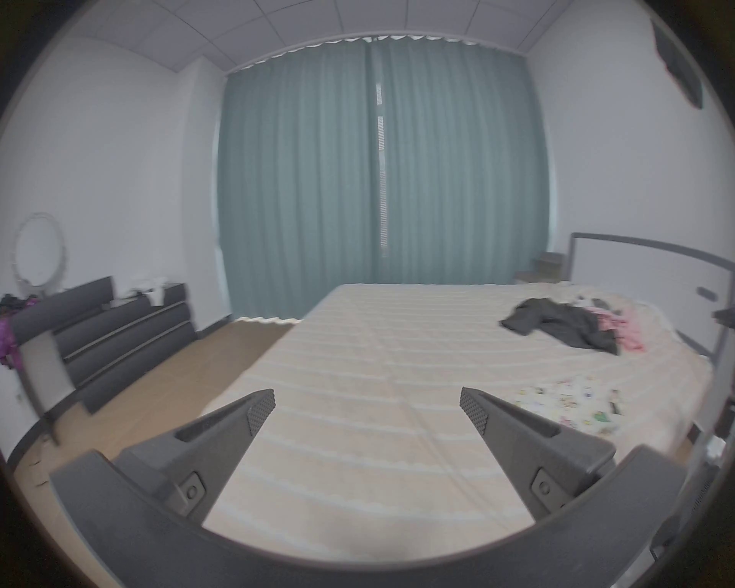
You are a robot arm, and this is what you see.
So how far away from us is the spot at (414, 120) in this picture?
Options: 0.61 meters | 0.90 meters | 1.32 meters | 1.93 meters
1.32 meters
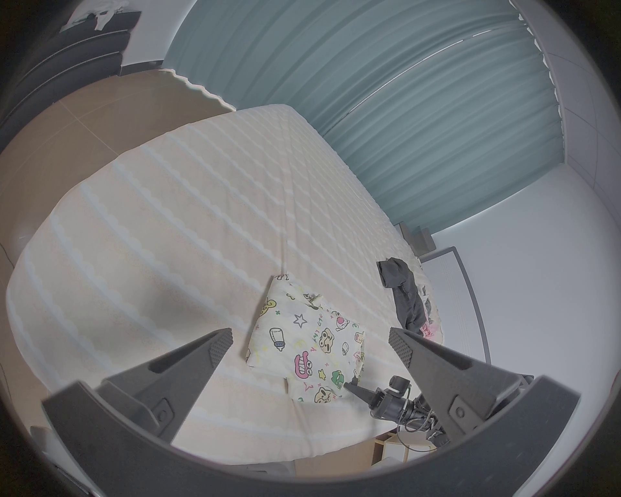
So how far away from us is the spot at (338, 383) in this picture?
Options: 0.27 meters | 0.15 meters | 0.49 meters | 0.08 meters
0.27 meters
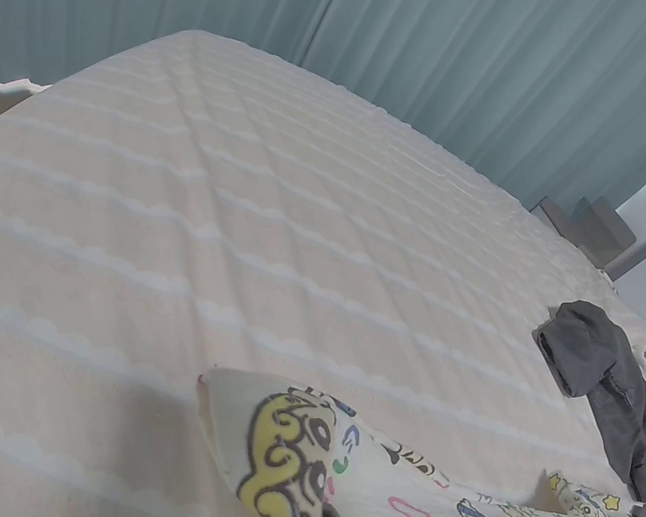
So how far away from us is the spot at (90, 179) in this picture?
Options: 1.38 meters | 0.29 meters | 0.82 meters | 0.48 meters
0.29 meters
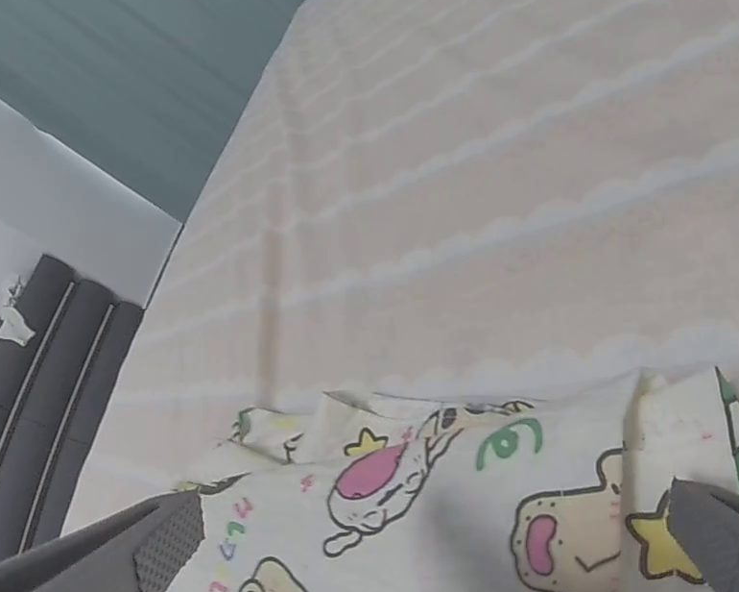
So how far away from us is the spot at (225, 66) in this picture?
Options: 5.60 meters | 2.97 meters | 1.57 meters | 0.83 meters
1.57 meters
